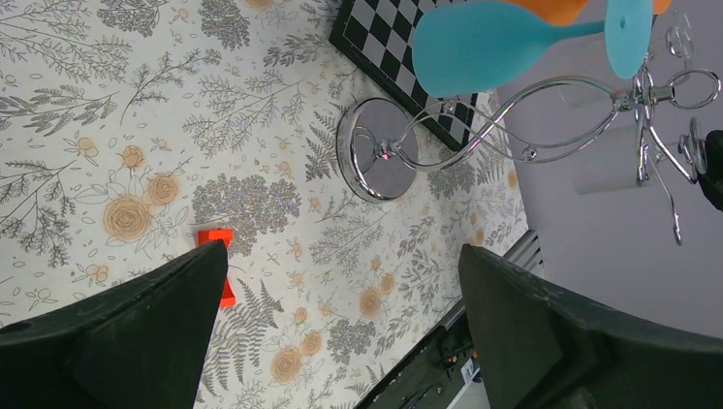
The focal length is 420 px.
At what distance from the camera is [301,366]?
48.8 centimetres

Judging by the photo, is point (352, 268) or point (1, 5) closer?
point (1, 5)

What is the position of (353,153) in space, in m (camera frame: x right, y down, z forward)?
(-0.011, -0.066, 0.541)

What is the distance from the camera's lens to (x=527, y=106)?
0.852 metres

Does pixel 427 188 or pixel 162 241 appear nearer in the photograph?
pixel 162 241

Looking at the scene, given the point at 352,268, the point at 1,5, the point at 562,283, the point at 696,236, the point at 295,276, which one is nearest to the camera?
the point at 1,5

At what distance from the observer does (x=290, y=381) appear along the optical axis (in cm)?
47.6

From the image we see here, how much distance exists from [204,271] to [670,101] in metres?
0.401

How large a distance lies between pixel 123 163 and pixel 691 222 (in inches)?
34.70

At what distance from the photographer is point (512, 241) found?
0.861 metres

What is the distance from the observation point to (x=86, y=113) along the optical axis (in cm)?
34.6

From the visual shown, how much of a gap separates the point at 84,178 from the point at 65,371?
340mm

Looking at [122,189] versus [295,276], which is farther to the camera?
[295,276]

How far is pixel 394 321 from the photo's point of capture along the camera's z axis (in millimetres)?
604

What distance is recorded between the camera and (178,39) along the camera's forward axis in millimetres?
404

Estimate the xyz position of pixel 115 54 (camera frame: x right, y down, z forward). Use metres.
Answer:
(-0.221, -0.134, 0.363)

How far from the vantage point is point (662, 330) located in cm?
7.6

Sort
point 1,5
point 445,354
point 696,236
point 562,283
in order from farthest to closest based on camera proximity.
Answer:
point 562,283, point 696,236, point 445,354, point 1,5

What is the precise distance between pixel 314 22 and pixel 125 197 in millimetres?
315

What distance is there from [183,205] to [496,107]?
66.0 centimetres

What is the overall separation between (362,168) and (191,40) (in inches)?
9.92

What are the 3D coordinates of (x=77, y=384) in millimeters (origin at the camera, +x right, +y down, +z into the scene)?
(-47, 30, 67)

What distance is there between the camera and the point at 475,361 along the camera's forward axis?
2.411 ft
